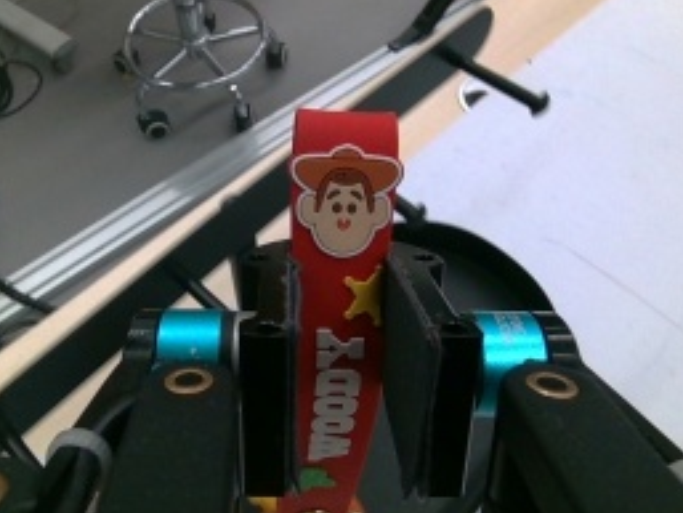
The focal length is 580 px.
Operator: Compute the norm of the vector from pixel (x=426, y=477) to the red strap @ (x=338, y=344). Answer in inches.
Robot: From pixel (x=426, y=477) to the red strap @ (x=338, y=344) it is 1.1 inches.
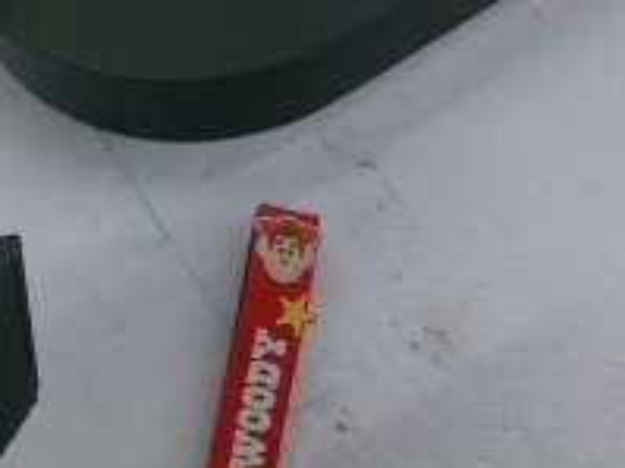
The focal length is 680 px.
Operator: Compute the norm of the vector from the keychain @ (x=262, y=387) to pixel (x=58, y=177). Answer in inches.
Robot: From the keychain @ (x=262, y=387) to pixel (x=58, y=177) it is 3.5 inches.
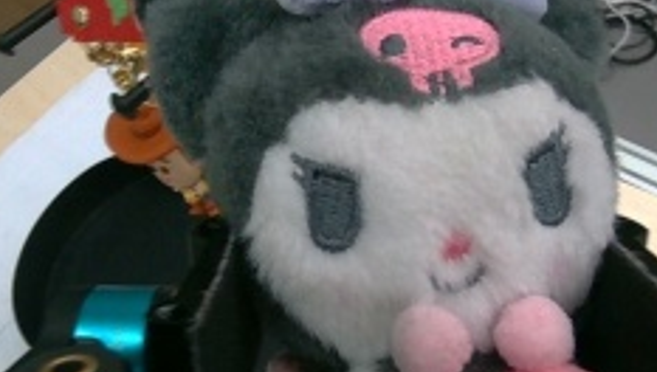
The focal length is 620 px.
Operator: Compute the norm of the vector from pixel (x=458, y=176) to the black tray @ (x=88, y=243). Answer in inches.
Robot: From pixel (x=458, y=176) to the black tray @ (x=88, y=243) it is 14.0 inches.
